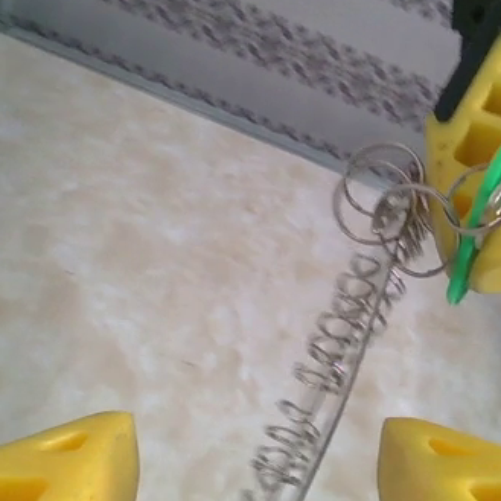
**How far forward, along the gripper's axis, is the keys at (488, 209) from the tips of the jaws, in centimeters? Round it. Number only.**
5

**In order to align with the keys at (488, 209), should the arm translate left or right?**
right

